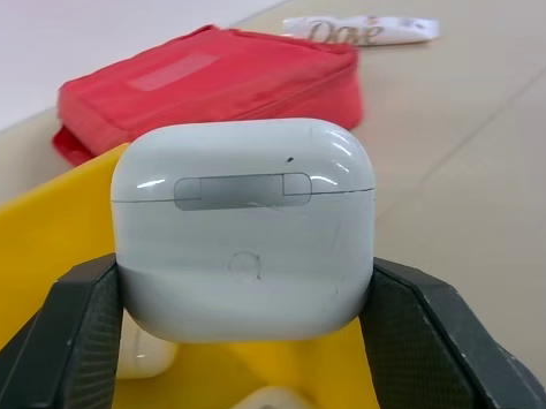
What would you say the width of the white case is? I need it in mm. Tell me briefly.
=> The white case: about 50 mm.
Camera-to-white case range? I need it in mm. Tell me briefly.
=> 86 mm from the camera.
